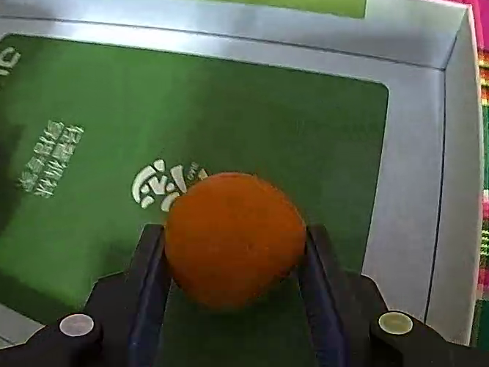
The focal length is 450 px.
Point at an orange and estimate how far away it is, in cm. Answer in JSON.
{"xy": [234, 233], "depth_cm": 10.1}
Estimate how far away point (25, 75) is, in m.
0.195
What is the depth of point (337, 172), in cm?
15.0
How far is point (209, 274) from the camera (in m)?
0.100
